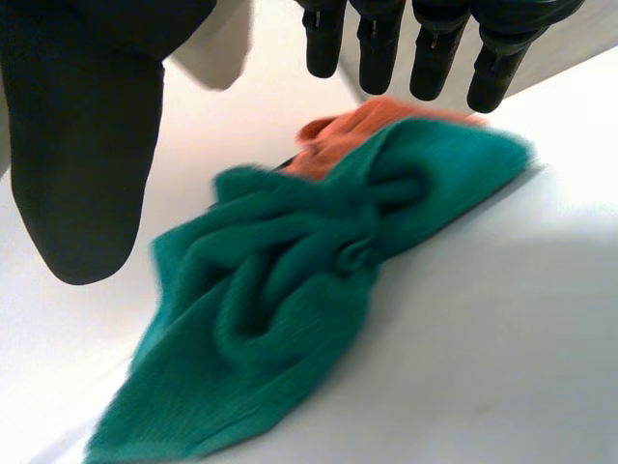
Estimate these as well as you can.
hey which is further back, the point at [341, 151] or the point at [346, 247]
The point at [341, 151].
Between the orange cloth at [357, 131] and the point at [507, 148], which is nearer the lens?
The point at [507, 148].
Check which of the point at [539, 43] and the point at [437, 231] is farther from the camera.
The point at [539, 43].
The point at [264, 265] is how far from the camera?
9.4 inches.
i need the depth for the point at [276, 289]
9.1 inches.
